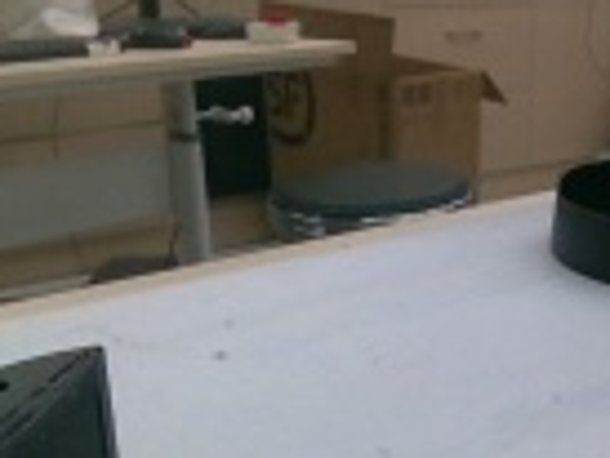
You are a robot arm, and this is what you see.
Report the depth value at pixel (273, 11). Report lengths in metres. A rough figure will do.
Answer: approximately 2.58 metres
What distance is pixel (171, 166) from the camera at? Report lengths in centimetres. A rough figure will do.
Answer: approximately 215 centimetres
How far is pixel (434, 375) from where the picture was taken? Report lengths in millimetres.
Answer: approximately 333 millimetres
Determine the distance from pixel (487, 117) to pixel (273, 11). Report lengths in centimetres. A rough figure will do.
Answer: approximately 91 centimetres
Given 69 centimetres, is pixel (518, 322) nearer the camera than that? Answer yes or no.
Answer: yes
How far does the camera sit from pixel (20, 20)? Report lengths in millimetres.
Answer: approximately 1841 millimetres
